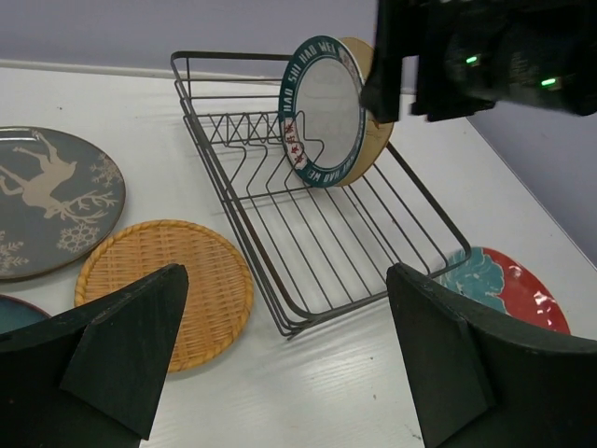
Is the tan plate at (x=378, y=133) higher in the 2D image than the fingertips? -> Yes.
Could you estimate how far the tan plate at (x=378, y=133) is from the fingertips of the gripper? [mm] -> 354 millimeters.
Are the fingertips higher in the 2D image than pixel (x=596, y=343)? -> Yes.
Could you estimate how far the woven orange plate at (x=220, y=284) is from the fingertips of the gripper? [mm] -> 280 millimeters.
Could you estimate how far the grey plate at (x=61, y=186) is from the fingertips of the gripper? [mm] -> 398 millimeters.
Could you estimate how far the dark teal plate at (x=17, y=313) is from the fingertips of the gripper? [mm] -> 305 millimeters.
